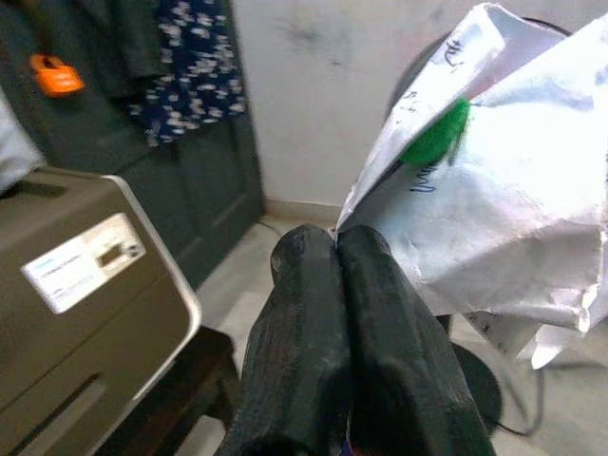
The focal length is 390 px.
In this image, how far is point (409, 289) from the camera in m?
0.07

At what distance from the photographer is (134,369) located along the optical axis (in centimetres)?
37.4

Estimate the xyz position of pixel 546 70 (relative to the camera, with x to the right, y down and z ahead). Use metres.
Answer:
(0.055, -0.035, 0.087)

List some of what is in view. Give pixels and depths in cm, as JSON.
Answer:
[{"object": "crumpled white paper", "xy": [494, 190], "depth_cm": 9.4}]

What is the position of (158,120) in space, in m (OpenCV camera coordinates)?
(-0.366, -0.267, 0.976)

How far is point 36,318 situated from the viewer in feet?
1.00

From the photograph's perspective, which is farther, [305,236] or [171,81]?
[171,81]

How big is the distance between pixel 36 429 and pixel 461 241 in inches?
13.91

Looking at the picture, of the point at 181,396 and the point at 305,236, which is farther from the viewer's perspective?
the point at 181,396

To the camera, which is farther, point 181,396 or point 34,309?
point 181,396

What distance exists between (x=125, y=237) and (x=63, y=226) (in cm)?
5.8

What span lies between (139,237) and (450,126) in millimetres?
362

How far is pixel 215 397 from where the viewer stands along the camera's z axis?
1.715 feet

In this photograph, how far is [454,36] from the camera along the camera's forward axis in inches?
3.91

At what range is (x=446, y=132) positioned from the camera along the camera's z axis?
93mm

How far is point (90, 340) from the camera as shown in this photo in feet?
1.11

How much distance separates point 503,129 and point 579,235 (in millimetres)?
30

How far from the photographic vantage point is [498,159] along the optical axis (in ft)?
0.31
